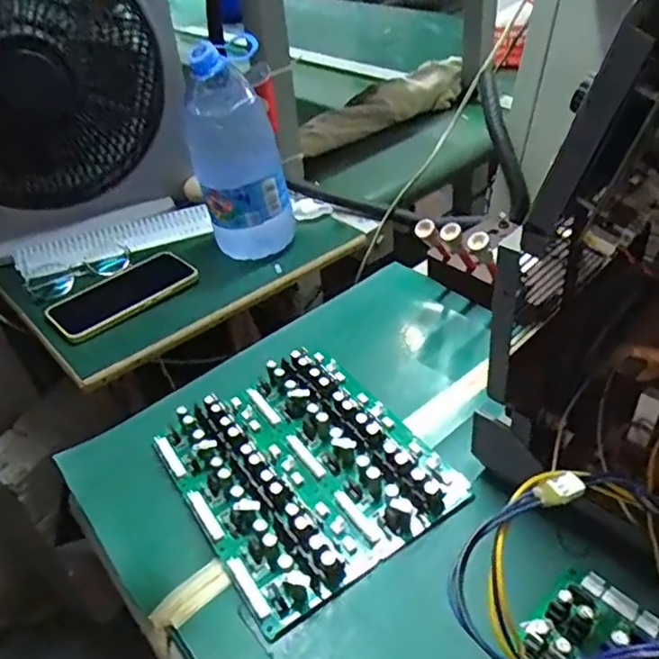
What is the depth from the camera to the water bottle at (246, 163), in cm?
72.2
